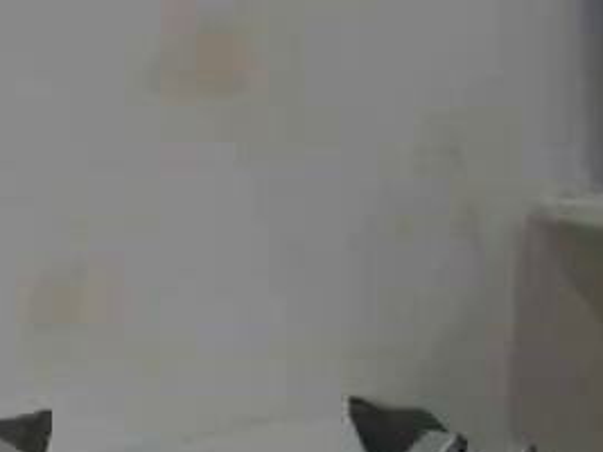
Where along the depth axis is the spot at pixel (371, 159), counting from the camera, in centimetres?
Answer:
65.5 centimetres.
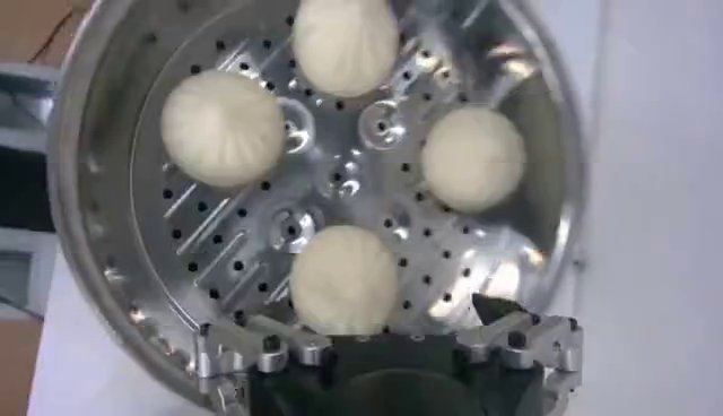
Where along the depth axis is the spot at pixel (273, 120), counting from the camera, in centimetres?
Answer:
23.7 centimetres.
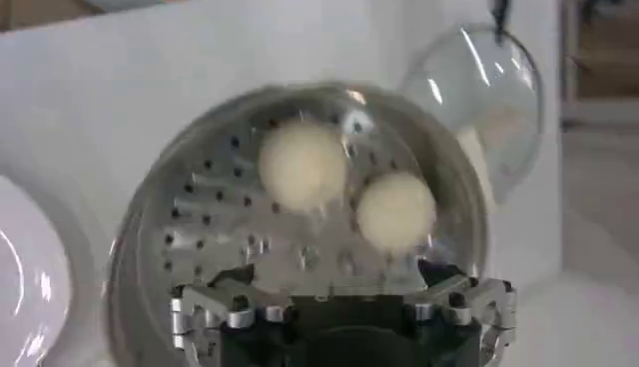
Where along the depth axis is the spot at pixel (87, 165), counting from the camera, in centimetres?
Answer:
36.3 centimetres.
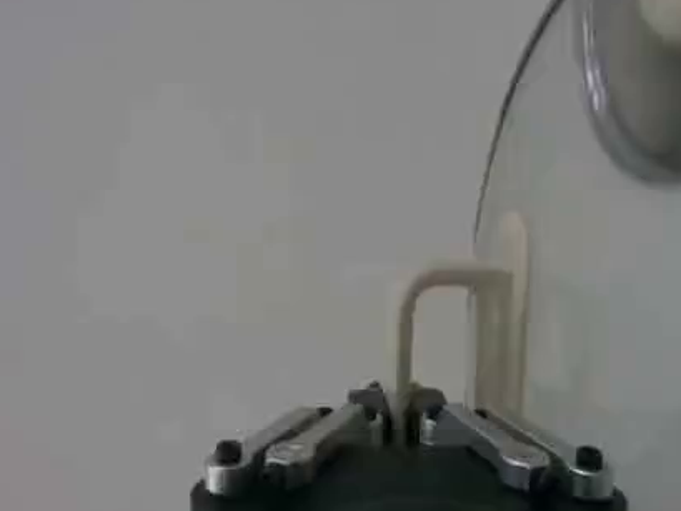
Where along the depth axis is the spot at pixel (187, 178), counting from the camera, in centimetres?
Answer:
56.8 centimetres.
